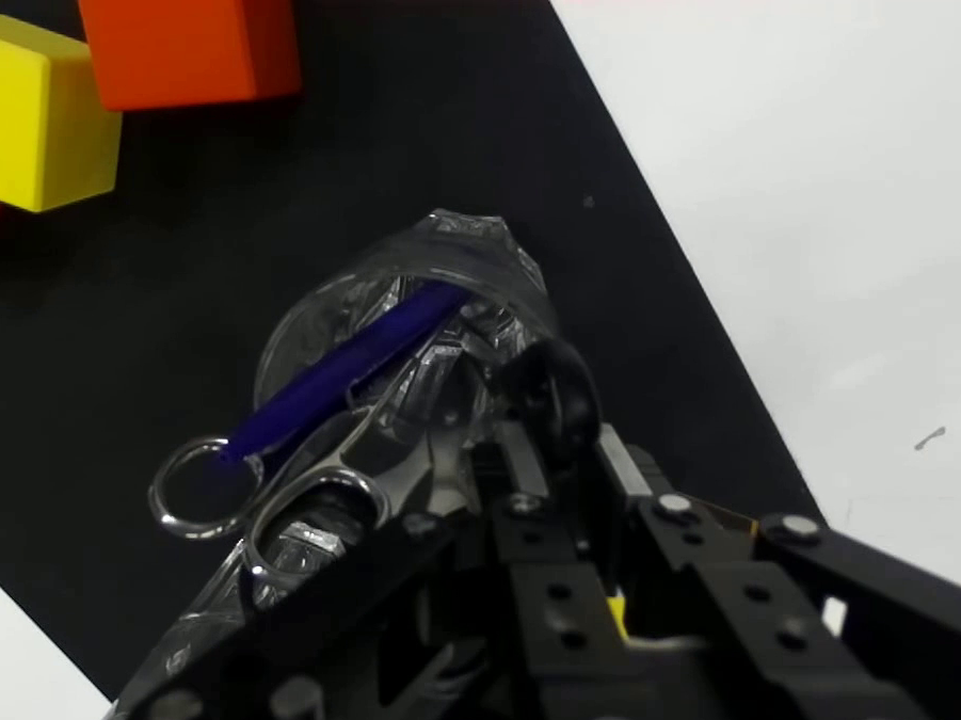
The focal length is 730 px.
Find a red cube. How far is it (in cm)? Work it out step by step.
Pixel: (174, 53)
Endpoints: (92, 55), (299, 55)
Size in the image = 299 - 92 = 207 px
Real size ≈ 6.6 cm
Distance = focal length * real size / size in the image = 730 * 6.6 / 207 = 23.3 cm
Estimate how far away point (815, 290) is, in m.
0.26
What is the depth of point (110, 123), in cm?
26.6
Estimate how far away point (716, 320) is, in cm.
27.1
